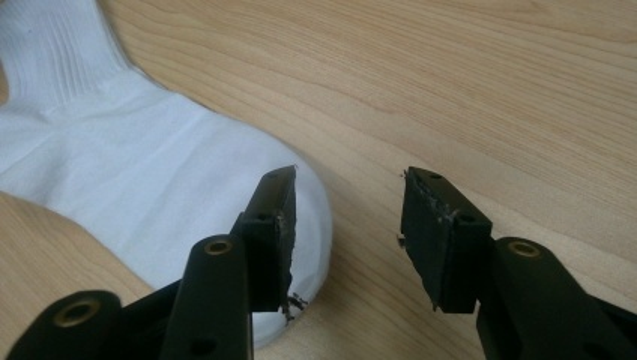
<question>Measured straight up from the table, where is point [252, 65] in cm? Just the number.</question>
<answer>0.0</answer>
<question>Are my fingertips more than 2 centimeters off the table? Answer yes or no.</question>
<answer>yes</answer>
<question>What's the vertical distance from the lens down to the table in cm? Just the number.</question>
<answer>14.5</answer>
